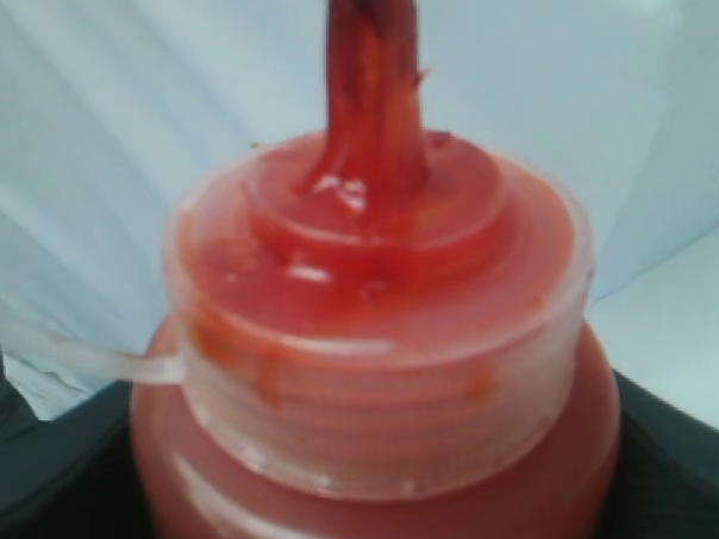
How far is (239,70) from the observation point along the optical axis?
52.2 cm

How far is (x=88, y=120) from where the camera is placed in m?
0.646

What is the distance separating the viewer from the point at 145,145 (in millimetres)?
642

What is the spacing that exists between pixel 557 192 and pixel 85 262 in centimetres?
71.7

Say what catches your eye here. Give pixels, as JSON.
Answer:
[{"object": "sauce-smeared nozzle", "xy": [373, 86]}, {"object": "clear cap", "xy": [374, 324]}]

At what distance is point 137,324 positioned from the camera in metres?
1.004

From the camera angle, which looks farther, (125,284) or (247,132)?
(125,284)

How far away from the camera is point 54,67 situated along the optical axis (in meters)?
0.604

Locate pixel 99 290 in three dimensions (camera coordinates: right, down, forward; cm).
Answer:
(-42.2, 3.4, 96.2)

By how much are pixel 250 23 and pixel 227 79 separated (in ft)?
0.226

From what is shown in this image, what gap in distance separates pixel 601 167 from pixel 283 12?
0.284 metres

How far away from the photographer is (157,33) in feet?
1.707

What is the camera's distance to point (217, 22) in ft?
1.603

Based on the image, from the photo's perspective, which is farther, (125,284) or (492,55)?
(125,284)

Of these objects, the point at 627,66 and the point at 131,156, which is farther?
the point at 131,156

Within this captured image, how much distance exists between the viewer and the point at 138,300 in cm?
93.3

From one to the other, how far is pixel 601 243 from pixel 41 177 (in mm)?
690

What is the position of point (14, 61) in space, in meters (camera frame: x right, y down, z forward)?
(-0.368, -0.223, 0.622)
